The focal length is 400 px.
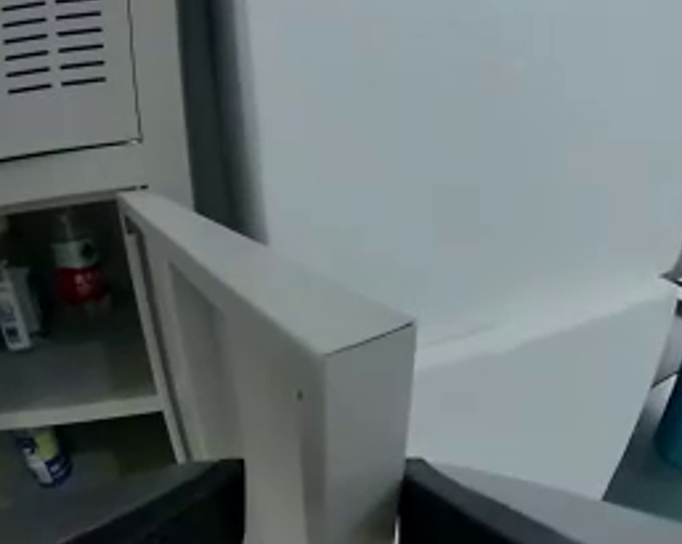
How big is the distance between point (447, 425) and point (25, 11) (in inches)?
17.58

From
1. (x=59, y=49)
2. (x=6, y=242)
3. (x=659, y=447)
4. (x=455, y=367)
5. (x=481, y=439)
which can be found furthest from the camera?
(x=659, y=447)

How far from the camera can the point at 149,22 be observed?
0.729 feet

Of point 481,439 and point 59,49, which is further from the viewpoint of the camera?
point 481,439

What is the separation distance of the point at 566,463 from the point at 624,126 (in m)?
0.39

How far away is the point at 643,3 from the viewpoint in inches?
11.29

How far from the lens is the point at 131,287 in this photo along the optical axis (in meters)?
0.57

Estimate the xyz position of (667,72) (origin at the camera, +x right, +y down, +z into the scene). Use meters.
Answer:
(0.336, -0.200, 0.325)

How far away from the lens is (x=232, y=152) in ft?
0.82

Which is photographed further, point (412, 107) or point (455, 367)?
point (455, 367)

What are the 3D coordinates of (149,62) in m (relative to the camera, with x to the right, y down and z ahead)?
(-0.126, -0.140, 0.231)

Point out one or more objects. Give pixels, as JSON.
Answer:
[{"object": "open locker door", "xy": [290, 383]}]

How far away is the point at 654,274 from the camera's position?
415 mm

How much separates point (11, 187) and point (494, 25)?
13.92 inches

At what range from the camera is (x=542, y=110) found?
28.2 cm

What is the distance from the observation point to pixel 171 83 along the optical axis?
0.790 feet

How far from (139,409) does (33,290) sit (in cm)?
23.4

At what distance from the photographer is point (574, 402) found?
1.303 feet
